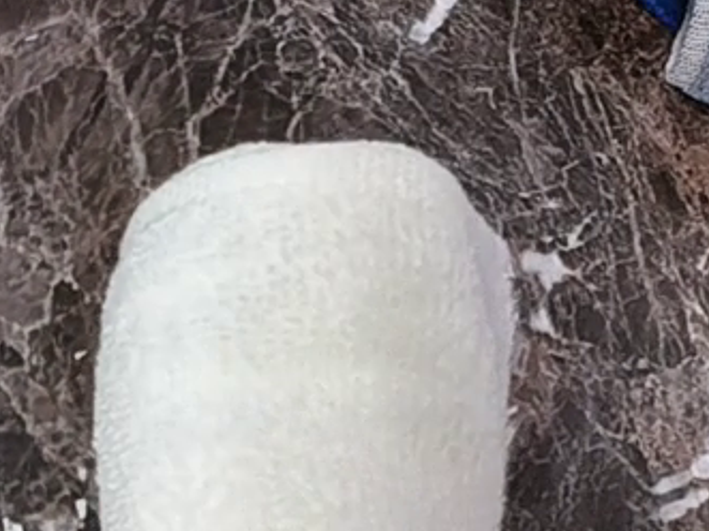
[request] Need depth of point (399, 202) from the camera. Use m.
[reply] around 0.082 metres
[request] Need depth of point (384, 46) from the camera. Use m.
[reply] around 0.156 metres
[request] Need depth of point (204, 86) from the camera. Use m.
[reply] around 0.139 metres
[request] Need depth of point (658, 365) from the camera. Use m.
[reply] around 0.147 metres
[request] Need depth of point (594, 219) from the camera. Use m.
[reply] around 0.155 metres
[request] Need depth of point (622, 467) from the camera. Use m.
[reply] around 0.136 metres
